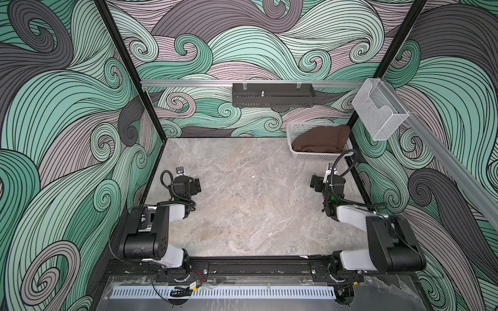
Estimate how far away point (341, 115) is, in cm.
118.6
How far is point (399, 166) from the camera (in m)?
0.842
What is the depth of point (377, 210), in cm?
96.4
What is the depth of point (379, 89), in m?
0.917
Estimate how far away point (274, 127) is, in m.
1.247
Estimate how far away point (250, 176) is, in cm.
105.4
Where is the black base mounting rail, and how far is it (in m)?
(319, 267), 0.755 m
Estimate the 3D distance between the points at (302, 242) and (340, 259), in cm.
19.6
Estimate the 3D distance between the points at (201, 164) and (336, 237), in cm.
78.6
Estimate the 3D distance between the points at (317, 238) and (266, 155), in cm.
52.1
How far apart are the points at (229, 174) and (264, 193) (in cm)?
22.8
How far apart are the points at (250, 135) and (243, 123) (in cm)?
11.3
